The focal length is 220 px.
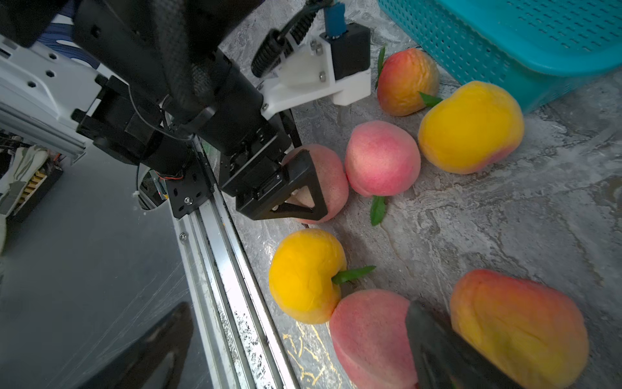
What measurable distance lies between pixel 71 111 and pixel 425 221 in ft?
1.36

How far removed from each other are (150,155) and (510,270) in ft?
1.50

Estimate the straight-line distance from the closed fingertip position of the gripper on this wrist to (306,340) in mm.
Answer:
167

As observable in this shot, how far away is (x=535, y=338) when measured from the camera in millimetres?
130

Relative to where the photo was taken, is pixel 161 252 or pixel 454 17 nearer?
pixel 454 17

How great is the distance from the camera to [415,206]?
0.793 ft

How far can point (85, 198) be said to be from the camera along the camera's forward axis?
1.501ft

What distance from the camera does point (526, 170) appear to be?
21.9cm

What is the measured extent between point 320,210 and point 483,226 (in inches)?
6.46

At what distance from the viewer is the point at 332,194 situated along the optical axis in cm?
21.5

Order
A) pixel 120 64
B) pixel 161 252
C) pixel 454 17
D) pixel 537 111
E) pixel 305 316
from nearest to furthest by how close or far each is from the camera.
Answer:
pixel 120 64 < pixel 305 316 < pixel 454 17 < pixel 537 111 < pixel 161 252

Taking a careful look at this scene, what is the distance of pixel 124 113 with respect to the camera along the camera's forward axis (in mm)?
284

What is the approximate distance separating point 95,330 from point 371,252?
41.3 cm

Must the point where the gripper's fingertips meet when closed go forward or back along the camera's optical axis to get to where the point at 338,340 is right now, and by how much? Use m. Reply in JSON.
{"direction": "forward", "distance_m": 0.074}

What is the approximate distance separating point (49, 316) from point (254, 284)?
0.39 m

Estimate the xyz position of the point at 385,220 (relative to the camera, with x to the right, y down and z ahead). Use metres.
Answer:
(0.096, 0.032, 0.247)

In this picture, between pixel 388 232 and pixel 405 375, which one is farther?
pixel 388 232

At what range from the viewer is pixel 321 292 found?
0.18 meters

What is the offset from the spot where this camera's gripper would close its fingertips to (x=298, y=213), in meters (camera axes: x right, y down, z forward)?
(-0.003, -0.032, 0.098)

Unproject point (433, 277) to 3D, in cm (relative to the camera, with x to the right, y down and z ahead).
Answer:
(13.0, 8.0, 21.3)

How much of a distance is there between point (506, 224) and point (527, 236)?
17mm

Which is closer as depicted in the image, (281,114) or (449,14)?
(281,114)

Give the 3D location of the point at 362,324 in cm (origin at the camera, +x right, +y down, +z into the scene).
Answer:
(4.5, 9.2, 16.0)

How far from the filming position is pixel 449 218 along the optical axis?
8.92 inches

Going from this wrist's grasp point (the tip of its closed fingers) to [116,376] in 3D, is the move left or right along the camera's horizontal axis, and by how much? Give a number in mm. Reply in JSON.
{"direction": "left", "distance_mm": 50}

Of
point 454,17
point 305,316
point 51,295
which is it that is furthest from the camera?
point 51,295

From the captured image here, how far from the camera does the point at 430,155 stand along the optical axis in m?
0.22
